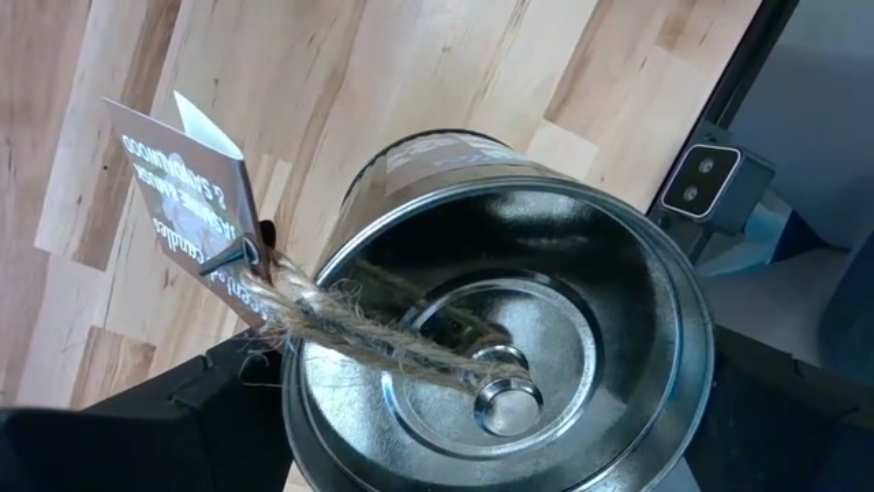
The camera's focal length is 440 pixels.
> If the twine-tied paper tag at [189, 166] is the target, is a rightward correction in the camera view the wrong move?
Yes.
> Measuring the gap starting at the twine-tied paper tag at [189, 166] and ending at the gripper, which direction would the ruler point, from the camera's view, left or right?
Right.
